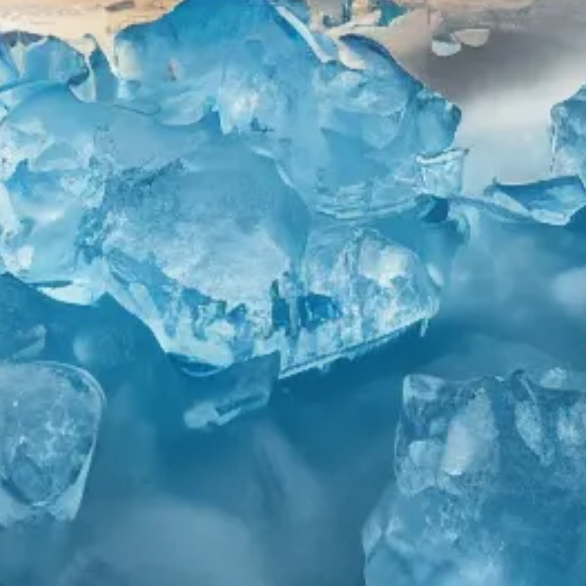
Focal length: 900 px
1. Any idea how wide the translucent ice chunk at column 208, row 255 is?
0.37 m
